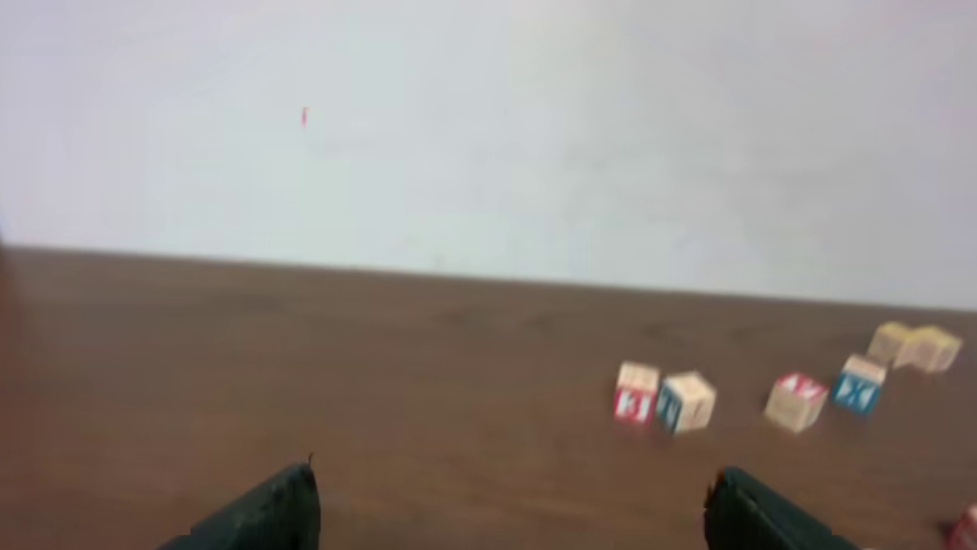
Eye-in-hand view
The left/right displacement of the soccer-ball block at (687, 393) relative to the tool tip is 12.7 cm right.
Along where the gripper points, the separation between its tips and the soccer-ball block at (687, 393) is 25.9 cm.
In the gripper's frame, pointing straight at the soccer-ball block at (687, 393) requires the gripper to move down.
